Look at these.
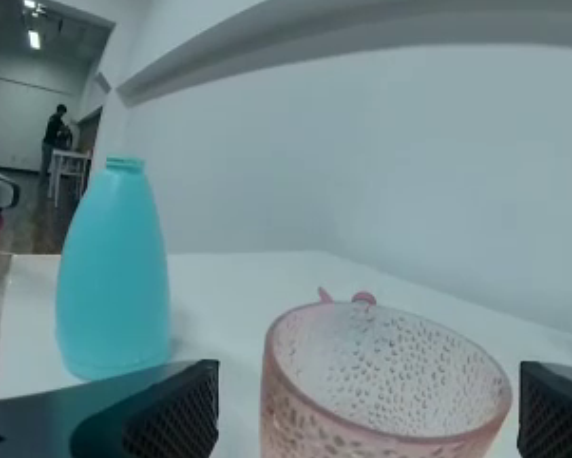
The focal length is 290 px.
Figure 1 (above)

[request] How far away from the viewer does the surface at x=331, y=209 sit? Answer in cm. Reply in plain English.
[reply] Somewhere near 77.8 cm.
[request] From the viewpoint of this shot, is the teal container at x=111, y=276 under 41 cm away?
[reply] Yes.
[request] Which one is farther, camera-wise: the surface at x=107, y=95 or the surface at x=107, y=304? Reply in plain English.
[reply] The surface at x=107, y=95 is the more distant one.
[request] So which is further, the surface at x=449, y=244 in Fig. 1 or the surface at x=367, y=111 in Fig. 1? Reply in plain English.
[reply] That would be the surface at x=367, y=111 in Fig. 1.
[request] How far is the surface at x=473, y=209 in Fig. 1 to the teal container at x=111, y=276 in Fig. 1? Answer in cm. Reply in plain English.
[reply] Around 58.9 cm, point to point.
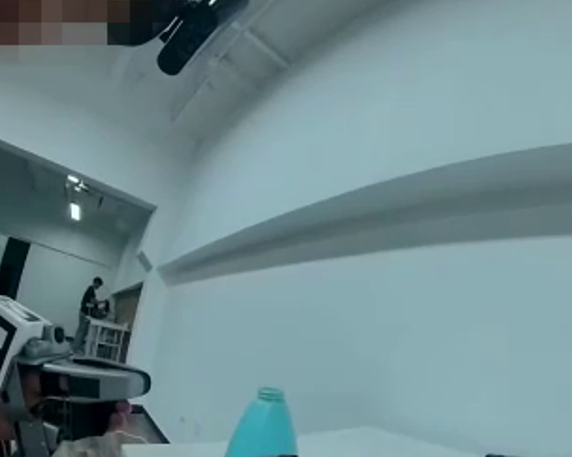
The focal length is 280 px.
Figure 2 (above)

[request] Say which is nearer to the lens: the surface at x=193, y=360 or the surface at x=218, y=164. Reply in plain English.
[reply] The surface at x=193, y=360 is closest.
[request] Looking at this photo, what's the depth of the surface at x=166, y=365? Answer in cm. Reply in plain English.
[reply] The depth is 239.8 cm.
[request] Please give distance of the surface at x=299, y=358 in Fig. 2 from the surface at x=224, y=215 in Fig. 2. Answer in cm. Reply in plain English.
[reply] roughly 112.5 cm
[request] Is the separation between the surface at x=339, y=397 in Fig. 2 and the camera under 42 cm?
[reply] No.
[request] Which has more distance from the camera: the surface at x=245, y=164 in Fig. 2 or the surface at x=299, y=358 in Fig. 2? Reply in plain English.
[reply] The surface at x=245, y=164 in Fig. 2 is further.
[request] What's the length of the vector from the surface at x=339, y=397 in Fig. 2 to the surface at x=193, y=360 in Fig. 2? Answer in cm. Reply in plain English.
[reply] Roughly 143.4 cm.
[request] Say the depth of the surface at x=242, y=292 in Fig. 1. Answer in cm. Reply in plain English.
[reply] It's roughly 38.0 cm from the lens.
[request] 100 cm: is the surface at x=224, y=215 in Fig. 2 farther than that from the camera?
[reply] Yes.
